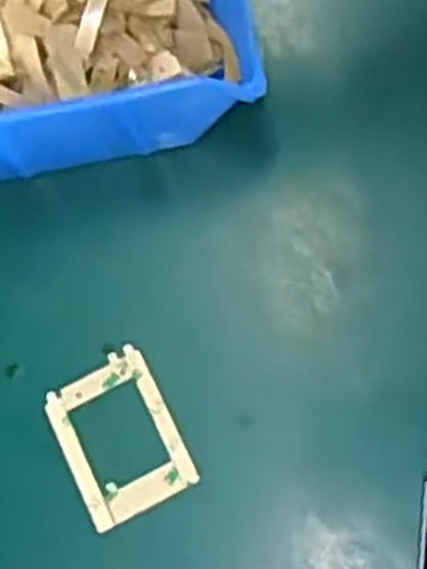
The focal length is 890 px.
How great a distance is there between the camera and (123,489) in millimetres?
324

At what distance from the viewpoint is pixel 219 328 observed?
333 mm

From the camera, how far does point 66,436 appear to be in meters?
0.331

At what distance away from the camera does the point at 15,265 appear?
349 mm

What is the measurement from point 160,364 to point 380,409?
82 millimetres

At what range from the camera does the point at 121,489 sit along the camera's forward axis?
0.324 m

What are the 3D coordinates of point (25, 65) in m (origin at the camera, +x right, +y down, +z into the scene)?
(-0.064, -0.076, 0.309)

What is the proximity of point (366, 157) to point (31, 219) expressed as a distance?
5.23 inches

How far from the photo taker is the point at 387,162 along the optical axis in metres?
0.342

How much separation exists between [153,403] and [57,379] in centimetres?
3.8

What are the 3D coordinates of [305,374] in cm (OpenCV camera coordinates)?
(3.4, 3.3, 32.7)

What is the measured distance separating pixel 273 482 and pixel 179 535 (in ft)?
0.122

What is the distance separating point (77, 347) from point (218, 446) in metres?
0.064

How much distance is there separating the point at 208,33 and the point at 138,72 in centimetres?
3.2

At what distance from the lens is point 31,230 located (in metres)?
0.351

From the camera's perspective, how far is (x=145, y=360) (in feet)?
1.091

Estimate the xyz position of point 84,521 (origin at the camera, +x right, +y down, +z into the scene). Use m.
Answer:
(-0.045, 0.083, 0.325)

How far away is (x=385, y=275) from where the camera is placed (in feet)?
1.093
